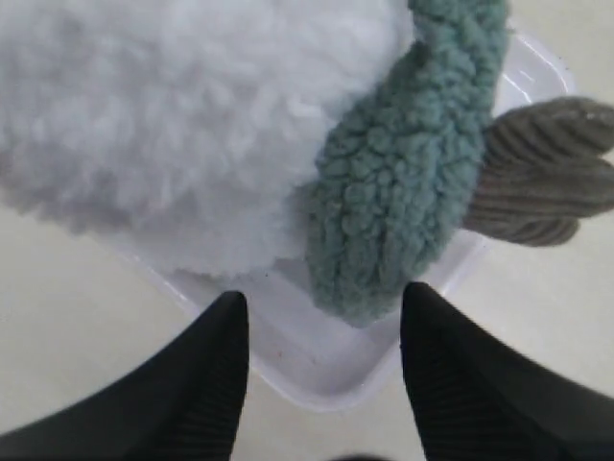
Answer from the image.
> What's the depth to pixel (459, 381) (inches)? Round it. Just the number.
3
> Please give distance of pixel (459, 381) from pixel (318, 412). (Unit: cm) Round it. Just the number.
15
